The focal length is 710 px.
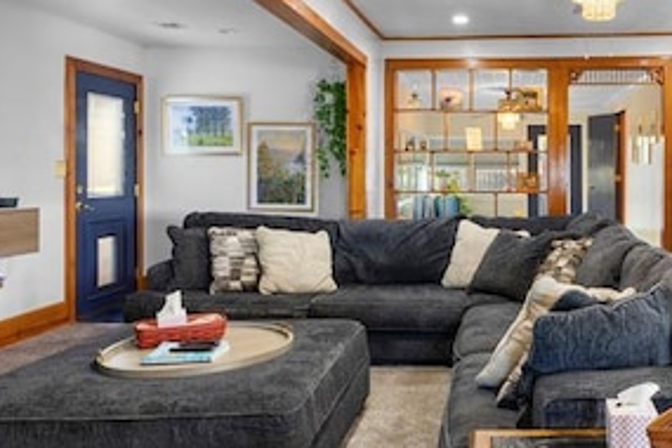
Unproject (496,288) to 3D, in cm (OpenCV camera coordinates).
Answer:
(101, 40, 433)

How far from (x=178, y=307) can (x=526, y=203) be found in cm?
420

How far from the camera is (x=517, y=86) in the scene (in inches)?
265

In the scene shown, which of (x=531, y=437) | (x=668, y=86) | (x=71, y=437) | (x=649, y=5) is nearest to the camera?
(x=531, y=437)

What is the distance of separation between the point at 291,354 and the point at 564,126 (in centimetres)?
439

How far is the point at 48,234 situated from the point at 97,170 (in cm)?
85

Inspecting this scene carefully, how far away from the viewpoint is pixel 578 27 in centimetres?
607

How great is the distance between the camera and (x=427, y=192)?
22.4 ft

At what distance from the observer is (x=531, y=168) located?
6.53m

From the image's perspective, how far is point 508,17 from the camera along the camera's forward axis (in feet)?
19.0

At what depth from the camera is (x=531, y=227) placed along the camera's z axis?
4.80 meters

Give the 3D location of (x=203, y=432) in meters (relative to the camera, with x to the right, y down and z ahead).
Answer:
(-0.39, 0.66, 2.43)

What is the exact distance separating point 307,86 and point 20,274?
115 inches

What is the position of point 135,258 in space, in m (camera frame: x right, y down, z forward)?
(-1.80, 0.30, 7.19)

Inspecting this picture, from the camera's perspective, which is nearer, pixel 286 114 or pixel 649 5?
pixel 649 5

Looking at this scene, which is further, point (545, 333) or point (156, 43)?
point (156, 43)

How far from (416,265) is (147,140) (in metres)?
3.51

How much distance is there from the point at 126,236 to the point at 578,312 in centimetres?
568

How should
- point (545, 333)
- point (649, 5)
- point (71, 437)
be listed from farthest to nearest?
point (649, 5)
point (71, 437)
point (545, 333)

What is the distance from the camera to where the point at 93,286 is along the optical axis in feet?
21.4

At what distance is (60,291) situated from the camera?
6.11 meters

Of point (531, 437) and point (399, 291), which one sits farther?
point (399, 291)

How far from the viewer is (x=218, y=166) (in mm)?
7200
